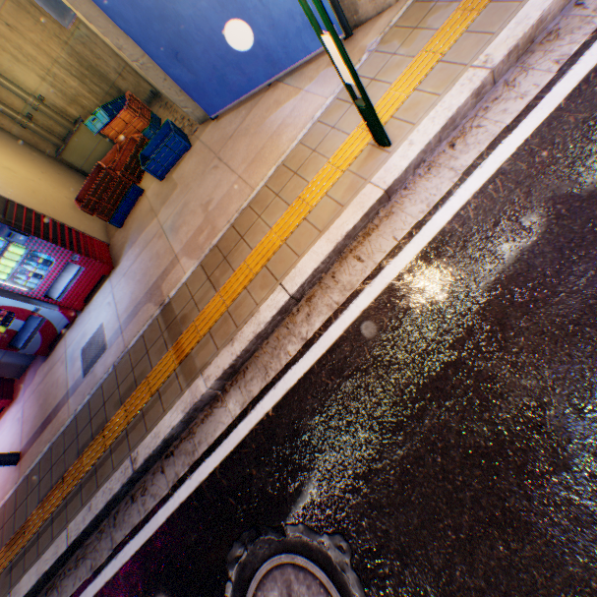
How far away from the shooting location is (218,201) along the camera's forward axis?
466 cm

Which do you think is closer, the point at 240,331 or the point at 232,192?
the point at 240,331

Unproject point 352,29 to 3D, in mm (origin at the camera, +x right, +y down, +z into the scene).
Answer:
(727, -3608, 4153)

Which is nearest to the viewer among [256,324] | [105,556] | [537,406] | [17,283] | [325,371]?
[537,406]

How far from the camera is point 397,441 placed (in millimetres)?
2402

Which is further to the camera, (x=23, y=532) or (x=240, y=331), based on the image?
(x=23, y=532)

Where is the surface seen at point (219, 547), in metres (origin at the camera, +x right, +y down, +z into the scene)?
(-0.73, 2.31, 2.97)

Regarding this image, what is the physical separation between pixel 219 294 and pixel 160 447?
1885 mm

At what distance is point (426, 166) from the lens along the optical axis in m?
3.03

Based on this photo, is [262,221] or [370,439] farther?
[262,221]

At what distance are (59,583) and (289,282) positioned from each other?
15.9 ft

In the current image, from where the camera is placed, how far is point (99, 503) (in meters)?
3.86

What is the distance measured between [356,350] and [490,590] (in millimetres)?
1692

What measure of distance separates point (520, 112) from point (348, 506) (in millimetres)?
3586

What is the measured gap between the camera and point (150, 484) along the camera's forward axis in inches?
148

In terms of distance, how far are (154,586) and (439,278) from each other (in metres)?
4.09

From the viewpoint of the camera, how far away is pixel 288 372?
3.18m

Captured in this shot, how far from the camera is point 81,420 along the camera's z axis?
15.7ft

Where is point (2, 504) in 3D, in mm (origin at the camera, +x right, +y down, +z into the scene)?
(-4869, 3379, 5311)

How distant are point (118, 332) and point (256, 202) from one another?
10.1 ft

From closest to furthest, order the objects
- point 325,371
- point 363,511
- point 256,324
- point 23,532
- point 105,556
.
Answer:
point 363,511, point 325,371, point 256,324, point 105,556, point 23,532

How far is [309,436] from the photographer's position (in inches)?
111

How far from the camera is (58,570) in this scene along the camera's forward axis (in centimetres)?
417
